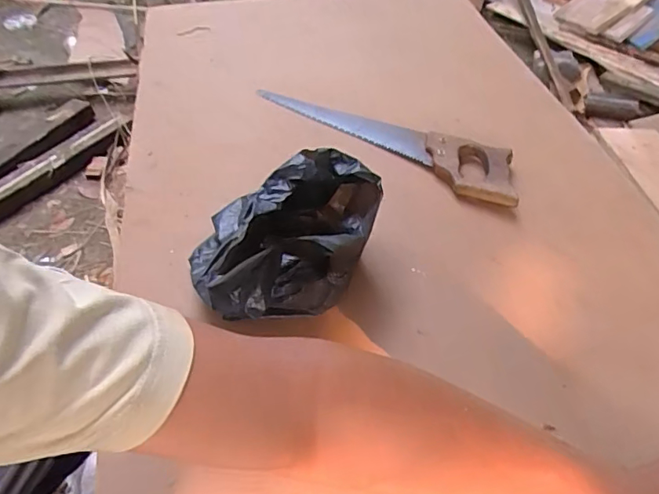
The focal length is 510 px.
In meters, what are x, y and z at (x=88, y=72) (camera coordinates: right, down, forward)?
(-0.621, -0.449, 1.324)

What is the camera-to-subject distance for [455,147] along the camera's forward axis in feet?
2.265

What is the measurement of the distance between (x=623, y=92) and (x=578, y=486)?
1317 mm

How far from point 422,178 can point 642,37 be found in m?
1.150

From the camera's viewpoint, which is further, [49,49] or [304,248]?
[49,49]

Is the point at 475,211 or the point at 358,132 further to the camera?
the point at 358,132

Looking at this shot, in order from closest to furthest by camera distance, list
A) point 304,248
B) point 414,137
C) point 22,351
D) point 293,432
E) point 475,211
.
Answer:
point 22,351, point 293,432, point 304,248, point 475,211, point 414,137

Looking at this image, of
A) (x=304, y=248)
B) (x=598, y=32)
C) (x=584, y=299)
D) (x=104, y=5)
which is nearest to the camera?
(x=304, y=248)

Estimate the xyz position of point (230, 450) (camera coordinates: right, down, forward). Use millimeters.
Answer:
(-49, 101, 254)

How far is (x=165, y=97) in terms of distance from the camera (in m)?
0.810

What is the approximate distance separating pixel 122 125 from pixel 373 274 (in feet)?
2.855

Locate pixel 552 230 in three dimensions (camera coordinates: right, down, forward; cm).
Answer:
(26.8, -1.9, 61.8)

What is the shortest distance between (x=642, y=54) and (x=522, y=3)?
43.8cm

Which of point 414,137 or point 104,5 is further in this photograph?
point 104,5

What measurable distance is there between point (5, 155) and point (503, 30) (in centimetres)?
153.2

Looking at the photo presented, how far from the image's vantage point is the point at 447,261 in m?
0.586

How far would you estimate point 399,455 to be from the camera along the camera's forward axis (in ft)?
0.940

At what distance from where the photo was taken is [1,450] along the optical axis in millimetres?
220

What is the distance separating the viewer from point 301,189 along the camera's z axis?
1.796 ft

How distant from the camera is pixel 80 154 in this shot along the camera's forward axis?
115.6 cm

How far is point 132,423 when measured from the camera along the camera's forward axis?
0.740 ft

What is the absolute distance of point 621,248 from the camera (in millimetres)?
597

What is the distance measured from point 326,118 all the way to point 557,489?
23.04 inches
